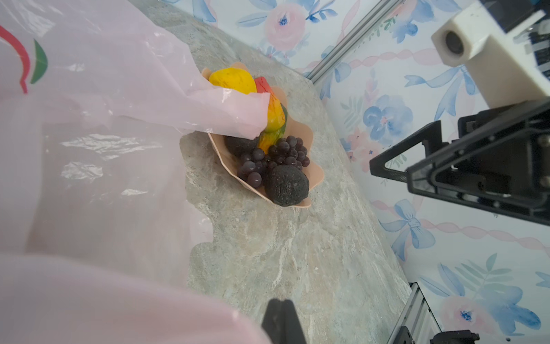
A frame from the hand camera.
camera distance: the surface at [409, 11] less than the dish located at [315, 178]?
No.
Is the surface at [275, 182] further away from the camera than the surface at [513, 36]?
Yes.
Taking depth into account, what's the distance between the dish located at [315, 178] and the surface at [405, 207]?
16.8 inches.
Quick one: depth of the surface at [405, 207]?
27.3 inches.
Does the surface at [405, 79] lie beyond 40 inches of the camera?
No.
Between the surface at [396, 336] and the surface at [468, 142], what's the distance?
19.7 inches.
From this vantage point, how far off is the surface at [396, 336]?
18.5 inches.
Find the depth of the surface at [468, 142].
5.4 inches.
